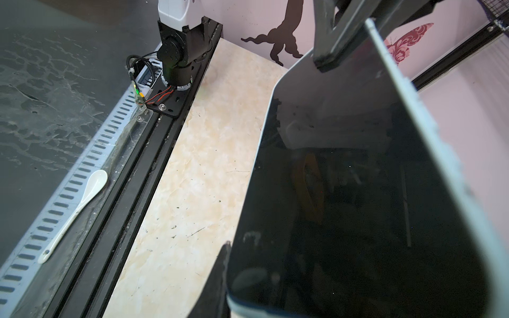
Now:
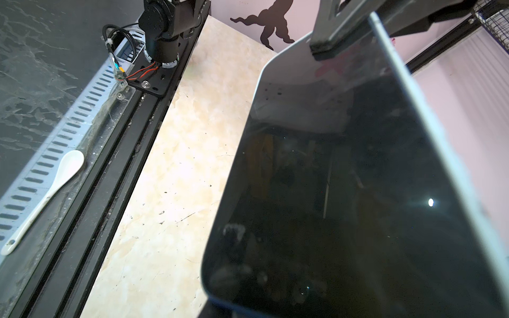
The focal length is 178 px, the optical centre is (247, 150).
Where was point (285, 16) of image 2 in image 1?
[293, 33]
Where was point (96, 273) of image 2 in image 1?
[114, 283]
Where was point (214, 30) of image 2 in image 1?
[225, 51]
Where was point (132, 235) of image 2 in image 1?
[147, 248]
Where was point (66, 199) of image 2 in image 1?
[92, 213]
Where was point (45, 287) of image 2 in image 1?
[72, 294]
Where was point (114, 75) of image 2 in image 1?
[135, 100]
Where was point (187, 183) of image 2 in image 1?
[198, 199]
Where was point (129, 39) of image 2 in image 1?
[149, 66]
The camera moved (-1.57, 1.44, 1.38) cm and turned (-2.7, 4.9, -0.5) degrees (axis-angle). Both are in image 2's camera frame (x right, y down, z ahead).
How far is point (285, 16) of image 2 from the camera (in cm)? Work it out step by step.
Same point in image 1: (293, 33)
Lens distortion: small, but non-square pixels can throw off triangulation
Depth by eye ≈ 59.3 cm
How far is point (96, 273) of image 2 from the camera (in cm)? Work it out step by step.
Same point in image 1: (114, 283)
Lens distortion: small, but non-square pixels can throw off triangulation
Depth by eye ≈ 23.1 cm
